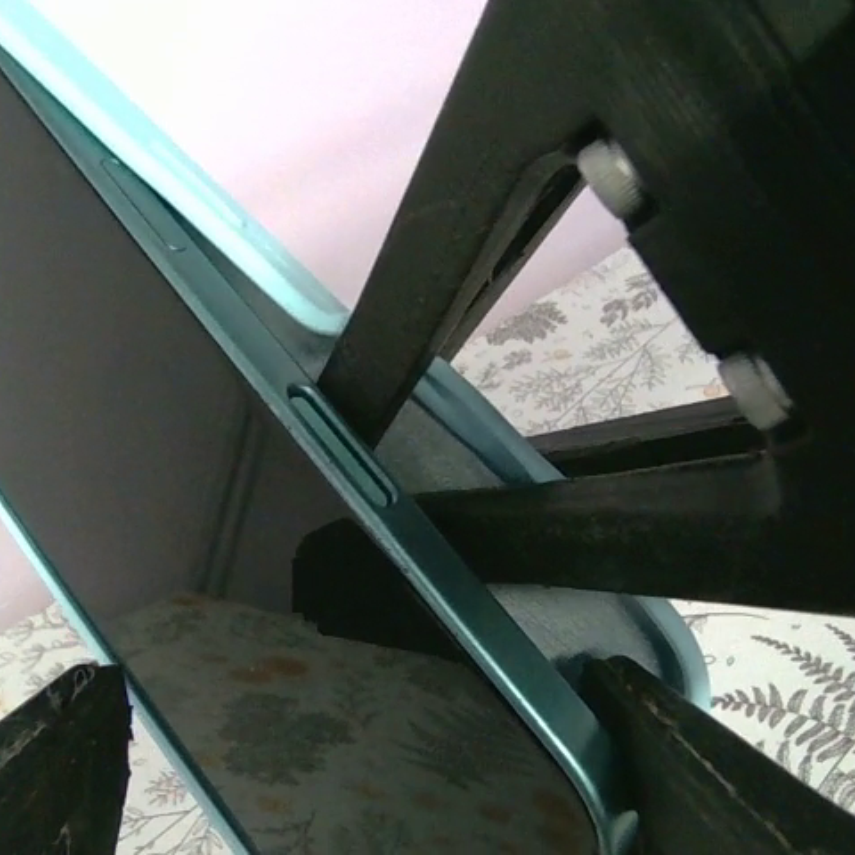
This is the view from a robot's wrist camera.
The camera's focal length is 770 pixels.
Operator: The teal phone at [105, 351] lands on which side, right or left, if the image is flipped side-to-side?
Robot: Right.
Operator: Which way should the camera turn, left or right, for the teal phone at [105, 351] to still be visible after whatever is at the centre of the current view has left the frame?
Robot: Left.
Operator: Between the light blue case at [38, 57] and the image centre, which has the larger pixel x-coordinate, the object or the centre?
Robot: The centre.
